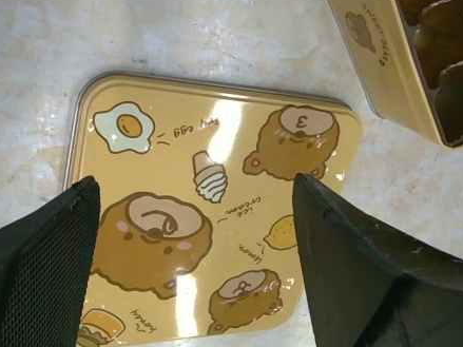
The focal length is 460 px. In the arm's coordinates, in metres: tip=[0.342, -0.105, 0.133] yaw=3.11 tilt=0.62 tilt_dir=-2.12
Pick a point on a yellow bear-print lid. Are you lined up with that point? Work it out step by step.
Yellow bear-print lid: at (207, 117)
Where the gripper would land if it went straight down: (129, 102)
Offset right in the image ≈ 0.044 m
Offset up in the image ≈ -0.013 m
Image right, in the arm's axes = (cos(yaw), sin(yaw)) = (cos(3.11), sin(3.11)) = (-1.000, 0.032)
Image up, in the arm's axes = (-sin(yaw), cos(yaw)) = (-0.032, -1.000)
Move = offset right × image right + offset up × image up = 0.044 × (-1.000, 0.032) + (-0.013) × (-0.032, -1.000) = (-0.044, 0.014) m
Target = tip + move = (0.342, -0.105) + (-0.044, 0.014) = (0.298, -0.091) m
Length of the move = √((-0.044)² + 0.014²) = 0.046 m
Lined up (within 0.02 m)? 0.046 ≥ 0.02, so no
